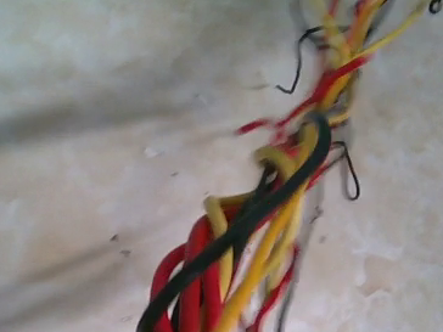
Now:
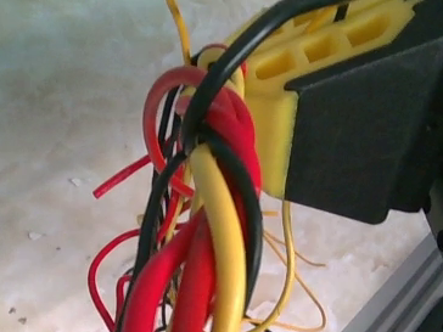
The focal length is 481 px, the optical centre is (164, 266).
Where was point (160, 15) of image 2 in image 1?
out of view
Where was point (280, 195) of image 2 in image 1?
moved
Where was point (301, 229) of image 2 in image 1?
[420, 216]
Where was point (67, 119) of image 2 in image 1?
[200, 23]
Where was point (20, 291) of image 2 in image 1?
[126, 216]
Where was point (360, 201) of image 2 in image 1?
moved
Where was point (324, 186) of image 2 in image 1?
moved
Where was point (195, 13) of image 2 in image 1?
out of view
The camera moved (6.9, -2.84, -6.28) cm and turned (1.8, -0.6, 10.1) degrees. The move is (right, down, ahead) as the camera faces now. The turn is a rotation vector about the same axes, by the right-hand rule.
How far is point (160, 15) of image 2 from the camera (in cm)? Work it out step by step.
Same point in image 1: out of view, so can't triangulate
Estimated depth ≈ 41.7 cm
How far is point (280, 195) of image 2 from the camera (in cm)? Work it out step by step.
Same point in image 1: it moved, so can't triangulate
Estimated depth ≈ 14.2 cm
